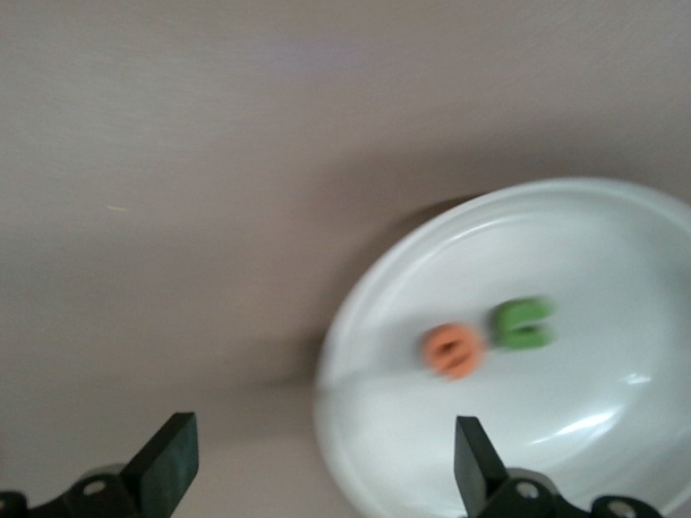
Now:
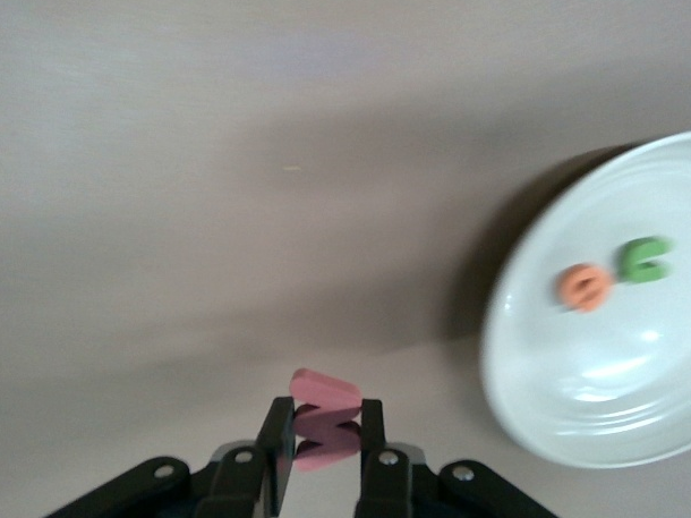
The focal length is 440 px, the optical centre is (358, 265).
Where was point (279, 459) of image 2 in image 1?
on the gripper
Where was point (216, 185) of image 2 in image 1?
[41, 216]
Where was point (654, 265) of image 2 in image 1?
[534, 331]
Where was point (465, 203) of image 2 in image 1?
[307, 248]
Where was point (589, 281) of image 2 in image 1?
[454, 345]
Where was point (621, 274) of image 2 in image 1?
[496, 339]
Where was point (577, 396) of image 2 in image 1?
hidden
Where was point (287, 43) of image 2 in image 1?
[103, 76]
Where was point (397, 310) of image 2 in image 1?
[241, 358]
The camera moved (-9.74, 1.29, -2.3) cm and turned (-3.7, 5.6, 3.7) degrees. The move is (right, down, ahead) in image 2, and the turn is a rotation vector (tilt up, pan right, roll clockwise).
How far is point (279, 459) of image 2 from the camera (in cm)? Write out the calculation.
In image 1: it moves with the camera, so can't triangulate
Estimated depth ~ 13.0 cm
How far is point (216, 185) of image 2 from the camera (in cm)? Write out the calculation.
In image 1: (41, 216)
Lens distortion: small
Without the rotation = (41, 216) rotated by (3.7, -5.6, -3.7) degrees = (-36, 206)
Parallax in x = -36 - 216 = -252 px
Pixels from centre = -36 - 358 = -394 px
Depth = (focal length * move right - pixels from centre * move ahead) / parallax = (440 * (-9.74) - (-394) * (-2.3)) / (-252) = (-4285.6 - 906.2) / (-252) = -5191.8 / (-252) = 20.6 cm
